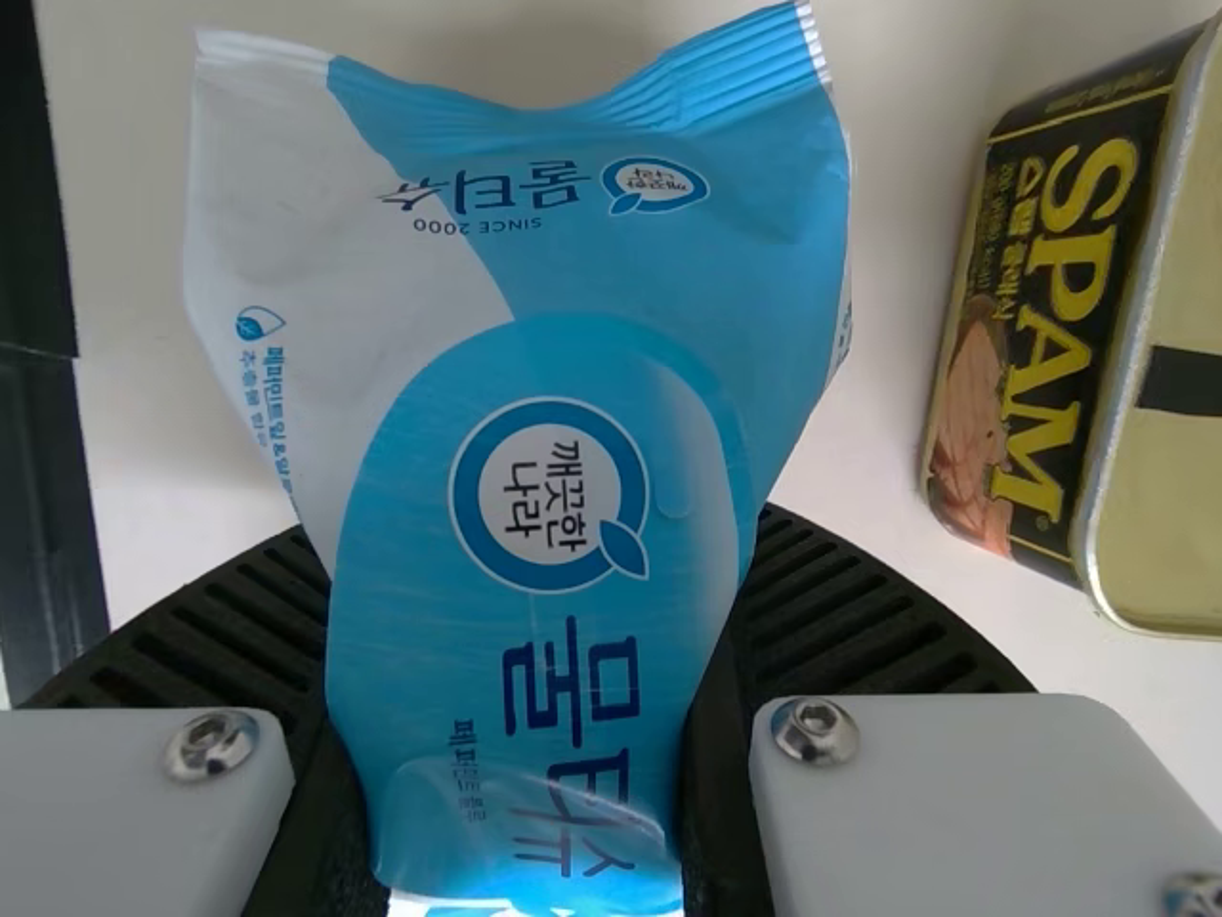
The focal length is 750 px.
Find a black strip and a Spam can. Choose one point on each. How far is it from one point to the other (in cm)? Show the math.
Black strip: at (1180, 383), depth ≈ 11.8 cm
Spam can: at (1075, 438), depth ≈ 12.3 cm
Offset across the image ≈ 1.7 cm
Depth offset = 12.3 - 11.8 = 0.5 cm
Straight-line distance = √(offset across the image² + depth offset²) = √(1.7² + 0.5²) = 1.8 cm
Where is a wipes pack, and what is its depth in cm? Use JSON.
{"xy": [510, 520], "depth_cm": 7.2}
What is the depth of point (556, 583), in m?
0.072
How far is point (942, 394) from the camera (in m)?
0.156
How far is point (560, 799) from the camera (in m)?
0.074
